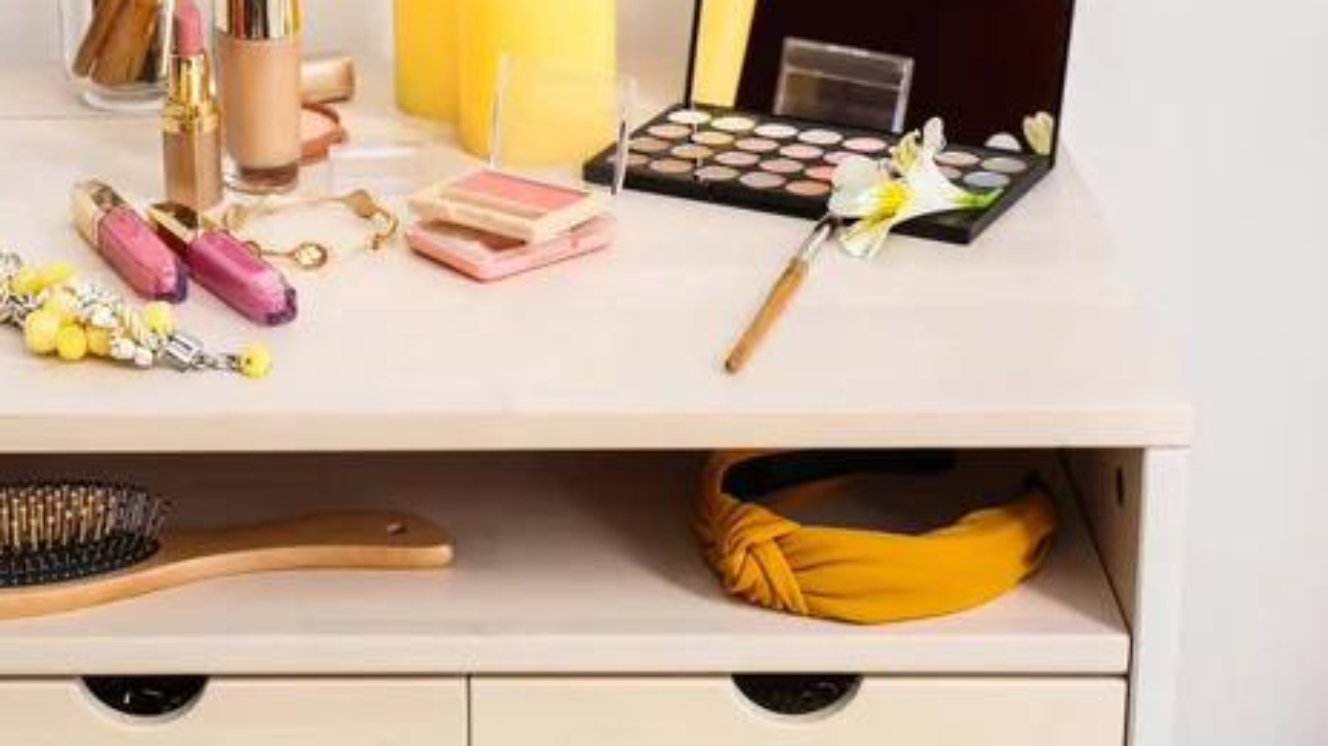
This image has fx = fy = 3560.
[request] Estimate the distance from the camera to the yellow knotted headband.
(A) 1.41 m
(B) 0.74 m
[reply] (A) 1.41 m
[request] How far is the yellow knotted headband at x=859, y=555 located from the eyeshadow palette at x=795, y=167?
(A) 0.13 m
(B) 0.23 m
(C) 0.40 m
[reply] (B) 0.23 m
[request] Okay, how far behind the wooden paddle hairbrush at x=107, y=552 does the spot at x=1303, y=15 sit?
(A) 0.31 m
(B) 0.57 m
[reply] (A) 0.31 m
